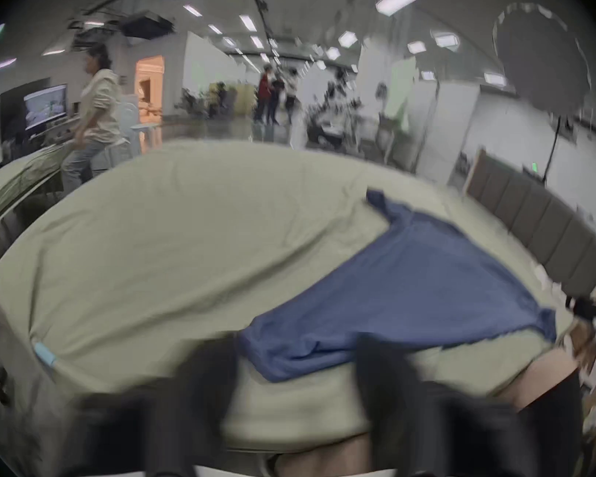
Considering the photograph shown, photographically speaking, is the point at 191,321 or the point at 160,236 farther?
the point at 160,236

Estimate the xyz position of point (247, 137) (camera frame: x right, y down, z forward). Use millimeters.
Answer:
(-1084, -2188, 4088)

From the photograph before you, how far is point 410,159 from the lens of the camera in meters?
3.333

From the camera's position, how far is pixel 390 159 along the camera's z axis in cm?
413.5

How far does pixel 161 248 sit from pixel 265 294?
0.668ft

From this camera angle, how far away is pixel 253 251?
0.350 meters

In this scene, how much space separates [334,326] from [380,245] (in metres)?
0.236

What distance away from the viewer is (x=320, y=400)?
18.0 cm

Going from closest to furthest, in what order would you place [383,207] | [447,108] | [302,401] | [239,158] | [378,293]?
[302,401], [378,293], [383,207], [239,158], [447,108]

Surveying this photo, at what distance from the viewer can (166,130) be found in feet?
14.468

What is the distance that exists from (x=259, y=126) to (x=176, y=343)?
6.484m

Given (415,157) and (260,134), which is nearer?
(415,157)

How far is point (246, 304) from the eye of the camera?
0.262 m

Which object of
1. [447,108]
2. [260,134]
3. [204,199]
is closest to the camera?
[204,199]

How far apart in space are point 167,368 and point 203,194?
431mm

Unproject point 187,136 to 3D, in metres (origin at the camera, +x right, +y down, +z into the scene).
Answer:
(-2.413, -2.248, 3.814)

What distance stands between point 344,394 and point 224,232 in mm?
332

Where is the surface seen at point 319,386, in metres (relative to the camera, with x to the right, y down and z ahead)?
(0.024, 0.164, 0.193)

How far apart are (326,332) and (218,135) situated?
4839 millimetres

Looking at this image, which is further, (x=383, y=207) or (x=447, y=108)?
(x=447, y=108)

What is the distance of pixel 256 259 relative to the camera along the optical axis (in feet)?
1.100

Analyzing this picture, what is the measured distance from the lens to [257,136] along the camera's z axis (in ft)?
13.912

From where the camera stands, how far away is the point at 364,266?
1.184 ft
